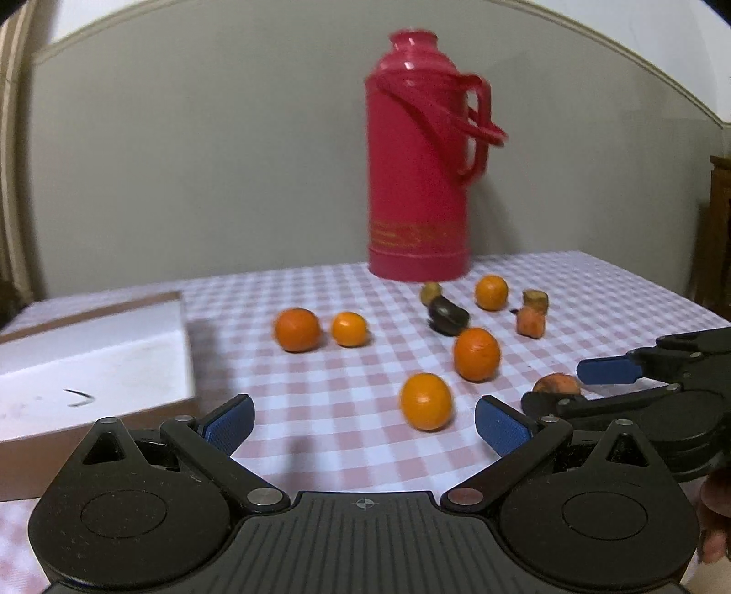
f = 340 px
**Depth-wise, which is further back, pixel (400,127) or pixel (329,142)?**
pixel (329,142)

**Which is closer to where the photo was taken from, pixel (447,191) or pixel (219,383)?**
pixel (219,383)

**How far is pixel (477,312) beyond pixel (312,483) as seen from the camera, in cm?**
approximately 19.6 centimetres

**Give me the direct distance from pixel (447,191) to pixel (400,127). Measure in cm.**
approximately 10.3 centimetres

